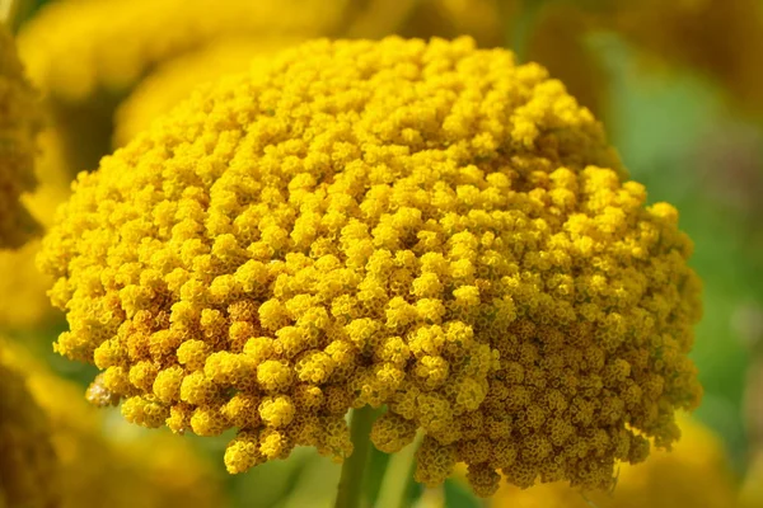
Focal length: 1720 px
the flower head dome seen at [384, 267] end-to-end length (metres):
0.095
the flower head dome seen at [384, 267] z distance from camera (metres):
0.247
